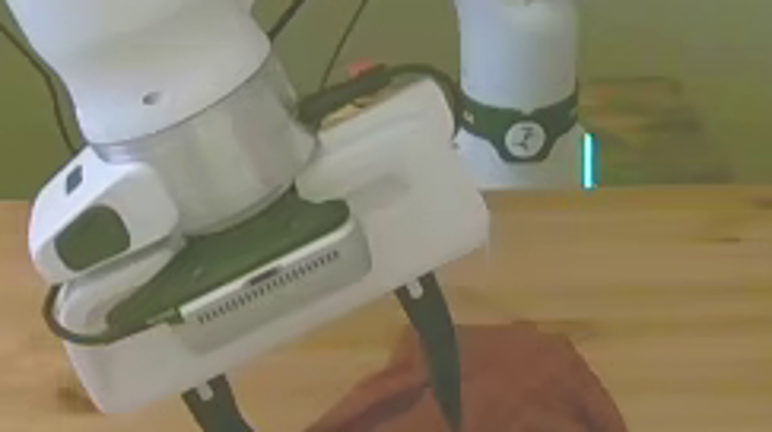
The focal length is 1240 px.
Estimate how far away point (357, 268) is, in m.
0.562
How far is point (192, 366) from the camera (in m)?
0.570
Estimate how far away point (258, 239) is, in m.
0.549
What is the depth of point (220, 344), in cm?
56.7
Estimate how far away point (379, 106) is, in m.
0.543
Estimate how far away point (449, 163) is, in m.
0.547
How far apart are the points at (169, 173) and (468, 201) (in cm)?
14.0
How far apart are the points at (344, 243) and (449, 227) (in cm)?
4.9
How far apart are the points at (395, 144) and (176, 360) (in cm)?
14.1
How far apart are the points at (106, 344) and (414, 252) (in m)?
0.145
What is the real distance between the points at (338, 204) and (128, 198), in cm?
9.6
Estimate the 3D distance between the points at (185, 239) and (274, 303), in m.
0.052
